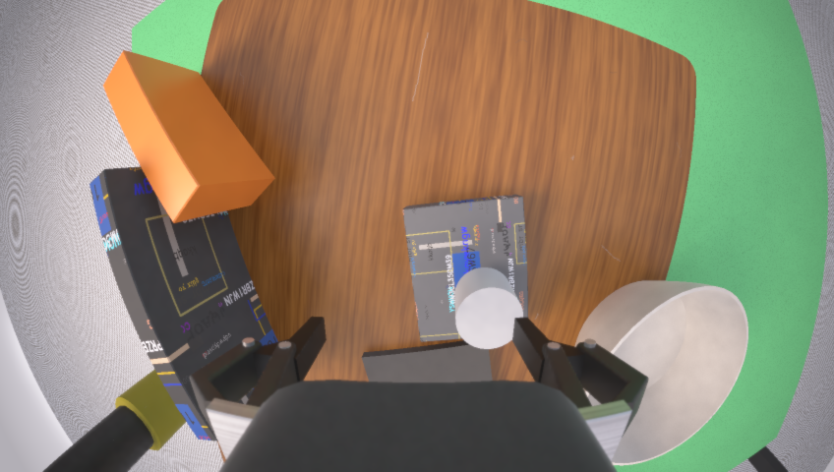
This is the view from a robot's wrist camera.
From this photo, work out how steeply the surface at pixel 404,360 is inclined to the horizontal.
0 deg
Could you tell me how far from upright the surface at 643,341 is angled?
90 deg
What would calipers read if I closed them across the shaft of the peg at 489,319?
3.5 cm
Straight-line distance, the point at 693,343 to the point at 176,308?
36.3 cm
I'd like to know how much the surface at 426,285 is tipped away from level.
0 deg
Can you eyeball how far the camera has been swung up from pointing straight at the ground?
12 deg
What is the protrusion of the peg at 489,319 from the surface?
3.5 cm
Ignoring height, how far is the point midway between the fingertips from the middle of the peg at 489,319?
3.4 cm
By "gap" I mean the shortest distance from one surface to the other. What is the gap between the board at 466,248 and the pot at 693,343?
4.0 cm
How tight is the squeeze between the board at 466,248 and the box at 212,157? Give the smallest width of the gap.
9.3 cm
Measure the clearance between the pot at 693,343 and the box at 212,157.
22.4 cm
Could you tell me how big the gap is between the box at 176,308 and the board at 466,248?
11.5 cm
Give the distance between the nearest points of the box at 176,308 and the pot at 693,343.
20.6 cm
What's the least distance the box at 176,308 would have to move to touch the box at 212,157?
0.5 cm
